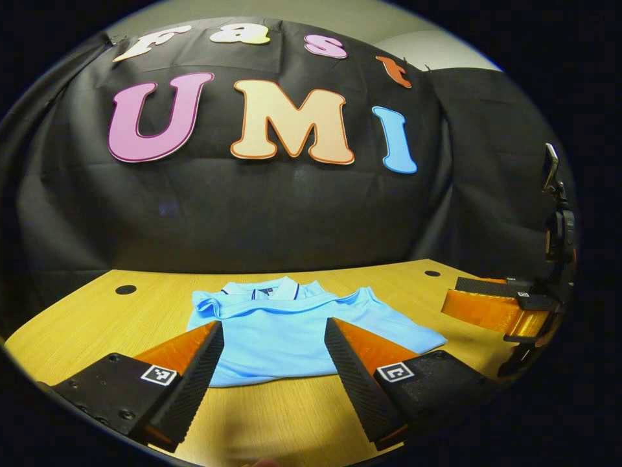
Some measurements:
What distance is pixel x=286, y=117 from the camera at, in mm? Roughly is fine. 466 mm
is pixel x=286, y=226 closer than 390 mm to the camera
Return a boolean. False
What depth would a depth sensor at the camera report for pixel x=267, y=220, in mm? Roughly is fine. 494 mm
